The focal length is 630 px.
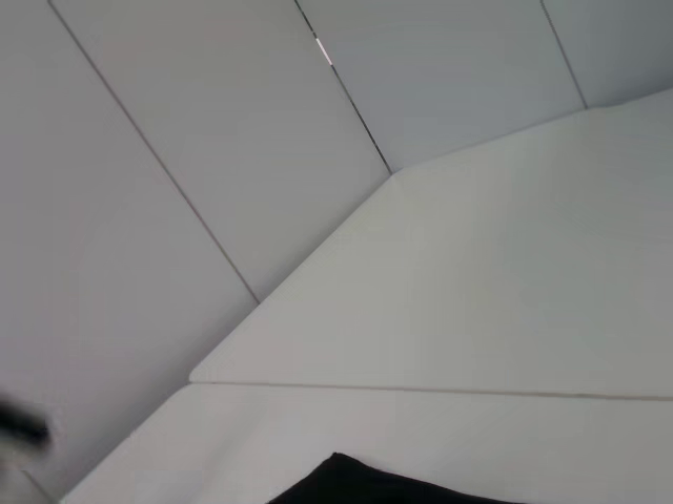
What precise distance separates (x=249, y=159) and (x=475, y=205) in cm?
37.8

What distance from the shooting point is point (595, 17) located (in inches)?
33.12

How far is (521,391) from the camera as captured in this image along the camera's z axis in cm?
48.3

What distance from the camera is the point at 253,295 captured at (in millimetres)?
1014

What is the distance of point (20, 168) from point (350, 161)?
545 millimetres

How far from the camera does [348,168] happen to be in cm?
114.9

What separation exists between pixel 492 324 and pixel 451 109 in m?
0.562

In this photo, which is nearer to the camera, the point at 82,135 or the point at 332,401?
the point at 332,401

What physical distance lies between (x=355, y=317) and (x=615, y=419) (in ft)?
1.251

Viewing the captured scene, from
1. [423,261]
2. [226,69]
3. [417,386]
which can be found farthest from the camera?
[226,69]

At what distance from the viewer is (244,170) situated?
1014 millimetres

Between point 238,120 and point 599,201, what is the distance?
0.571 m

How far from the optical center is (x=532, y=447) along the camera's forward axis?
42.7 centimetres

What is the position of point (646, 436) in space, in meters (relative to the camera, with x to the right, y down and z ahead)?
(0.182, 0.110, 0.385)

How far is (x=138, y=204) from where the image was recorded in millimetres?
905

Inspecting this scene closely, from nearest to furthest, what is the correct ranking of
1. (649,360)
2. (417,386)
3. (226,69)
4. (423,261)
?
(649,360) → (417,386) → (423,261) → (226,69)

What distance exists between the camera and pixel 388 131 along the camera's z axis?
3.784ft

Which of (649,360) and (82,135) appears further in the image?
(82,135)

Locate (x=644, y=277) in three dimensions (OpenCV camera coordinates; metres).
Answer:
(0.244, 0.020, 0.522)

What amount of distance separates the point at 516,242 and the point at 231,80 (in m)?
0.544

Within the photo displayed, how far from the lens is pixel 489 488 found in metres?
0.416

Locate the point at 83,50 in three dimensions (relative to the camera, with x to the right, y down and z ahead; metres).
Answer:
(-0.347, -0.272, 0.862)
